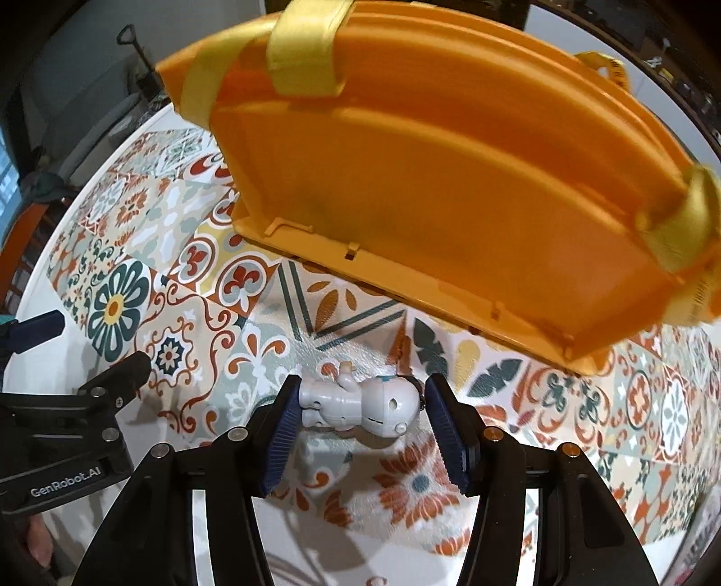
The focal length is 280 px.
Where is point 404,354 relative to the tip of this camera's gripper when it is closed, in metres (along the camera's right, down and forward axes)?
(0.023, -0.011, 0.032)

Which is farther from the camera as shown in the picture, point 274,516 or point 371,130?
point 274,516

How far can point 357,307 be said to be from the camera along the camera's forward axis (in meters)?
0.172

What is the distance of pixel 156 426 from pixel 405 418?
6.69 inches

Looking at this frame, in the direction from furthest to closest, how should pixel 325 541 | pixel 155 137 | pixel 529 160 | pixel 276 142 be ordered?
pixel 155 137 > pixel 325 541 > pixel 276 142 > pixel 529 160

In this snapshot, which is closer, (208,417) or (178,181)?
(208,417)

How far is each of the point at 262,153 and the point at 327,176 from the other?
0.114ft

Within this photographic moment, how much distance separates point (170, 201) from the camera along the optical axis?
8.49 inches

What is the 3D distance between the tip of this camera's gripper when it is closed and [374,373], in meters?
0.028

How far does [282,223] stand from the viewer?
0.566 feet

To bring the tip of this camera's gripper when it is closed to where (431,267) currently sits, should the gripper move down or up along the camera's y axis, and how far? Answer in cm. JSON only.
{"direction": "up", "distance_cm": 6.1}

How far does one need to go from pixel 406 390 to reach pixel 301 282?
10.7 centimetres

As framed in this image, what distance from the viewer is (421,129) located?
67 millimetres

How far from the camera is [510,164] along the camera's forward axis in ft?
0.207

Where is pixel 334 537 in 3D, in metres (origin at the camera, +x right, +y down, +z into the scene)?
(-0.017, 0.130, 0.120)

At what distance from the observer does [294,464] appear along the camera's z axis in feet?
0.450

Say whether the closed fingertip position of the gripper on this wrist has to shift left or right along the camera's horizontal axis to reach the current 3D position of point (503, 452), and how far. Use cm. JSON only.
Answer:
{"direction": "right", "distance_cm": 3.6}

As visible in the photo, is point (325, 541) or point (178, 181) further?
point (178, 181)

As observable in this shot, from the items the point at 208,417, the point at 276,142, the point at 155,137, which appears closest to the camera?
the point at 276,142

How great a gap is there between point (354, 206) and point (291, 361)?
95 mm

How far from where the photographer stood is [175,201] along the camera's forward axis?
0.215m

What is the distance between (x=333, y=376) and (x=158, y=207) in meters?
0.249

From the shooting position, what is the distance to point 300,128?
0.278 ft

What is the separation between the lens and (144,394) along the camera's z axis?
147mm

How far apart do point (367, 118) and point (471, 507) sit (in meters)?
0.194

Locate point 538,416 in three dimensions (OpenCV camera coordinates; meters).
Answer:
(0.112, 0.068, 0.145)

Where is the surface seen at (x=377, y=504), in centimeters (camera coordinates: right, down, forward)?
(0.7, 10.8, 12.9)
